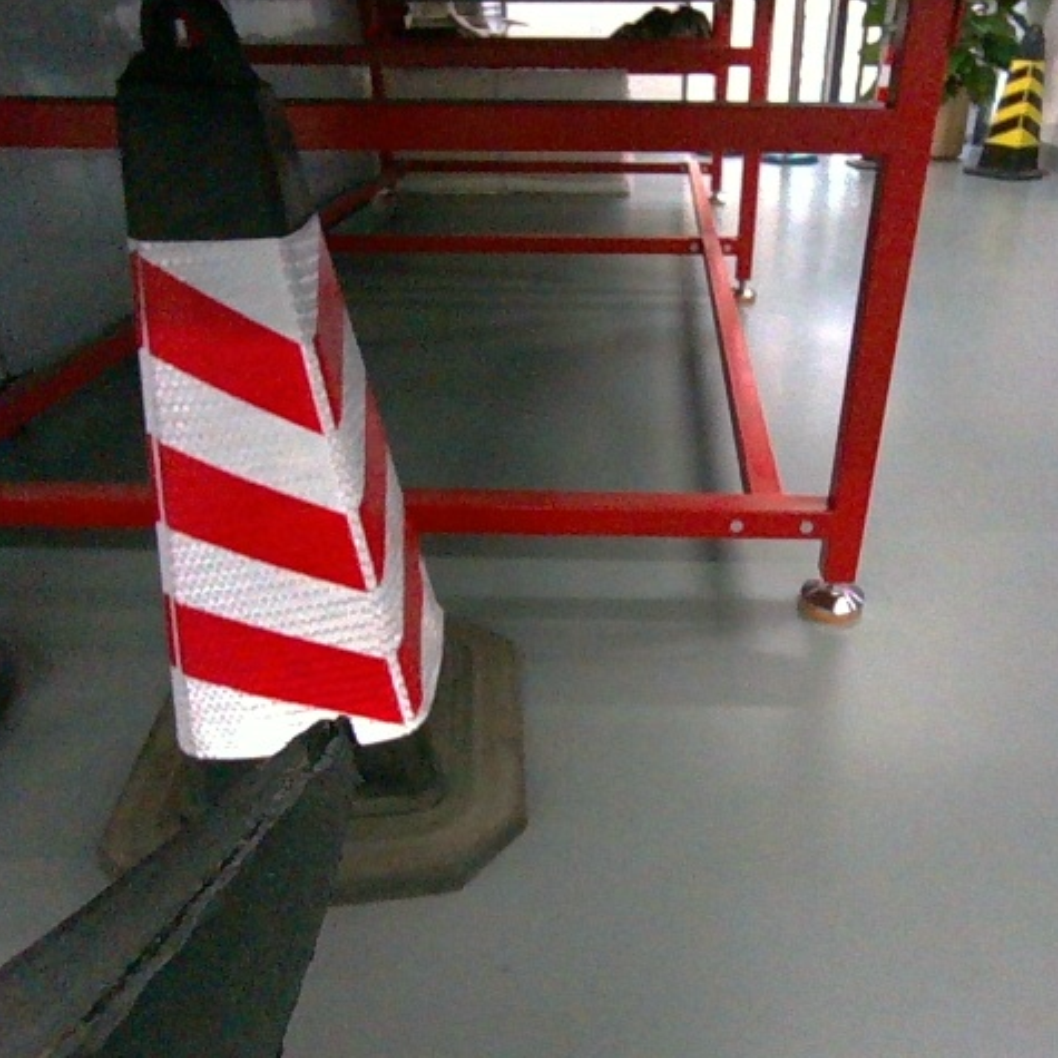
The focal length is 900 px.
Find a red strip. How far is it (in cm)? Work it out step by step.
Pixel: (197, 332)
Edges: (206, 382), (242, 317)
Size in pixels = √((242 - 206)² + (382 - 317)²) = 74 px
Real size ≈ 5.3 cm
Distance from the camera = focal length × real size / size in pixels = 900 × 5.3 / 74 = 64.5 cm
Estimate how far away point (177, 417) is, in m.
0.63
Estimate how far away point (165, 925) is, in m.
0.07
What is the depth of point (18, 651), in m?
1.03
